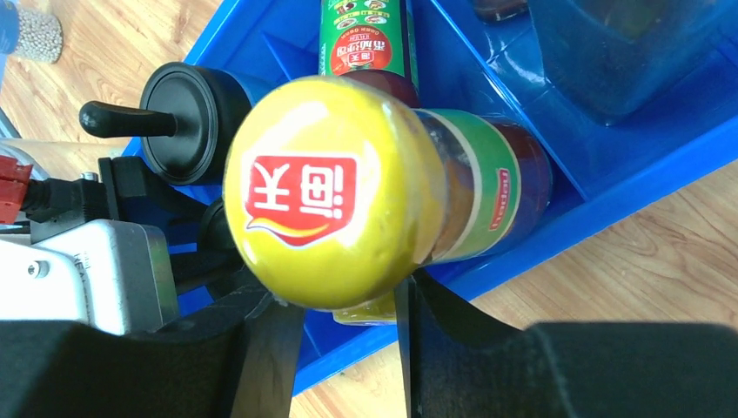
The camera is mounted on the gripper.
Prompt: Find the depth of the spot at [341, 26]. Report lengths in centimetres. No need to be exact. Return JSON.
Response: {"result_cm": 16}

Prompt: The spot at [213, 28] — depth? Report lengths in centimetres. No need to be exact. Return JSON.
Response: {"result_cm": 20}

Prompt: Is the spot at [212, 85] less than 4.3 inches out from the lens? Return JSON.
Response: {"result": false}

